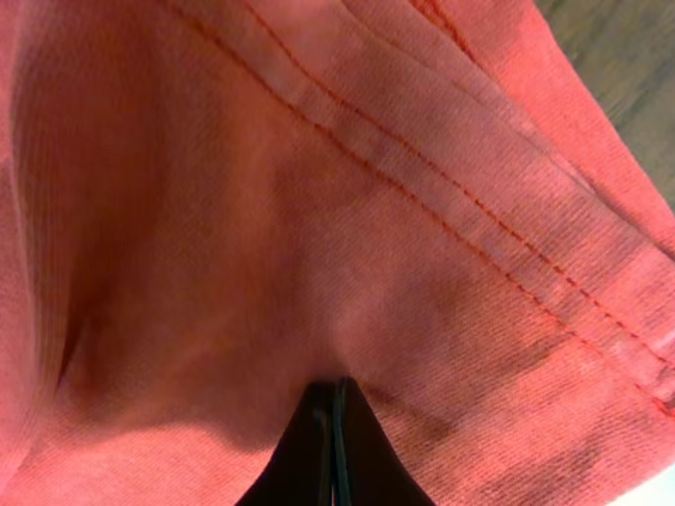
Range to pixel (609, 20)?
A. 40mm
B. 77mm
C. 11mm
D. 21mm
B
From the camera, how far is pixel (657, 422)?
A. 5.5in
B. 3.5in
B
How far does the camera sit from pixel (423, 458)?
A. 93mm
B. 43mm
A
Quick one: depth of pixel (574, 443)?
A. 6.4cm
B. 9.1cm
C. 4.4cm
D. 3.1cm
B
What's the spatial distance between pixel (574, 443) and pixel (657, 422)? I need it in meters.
0.016m
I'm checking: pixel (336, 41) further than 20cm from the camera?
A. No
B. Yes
A
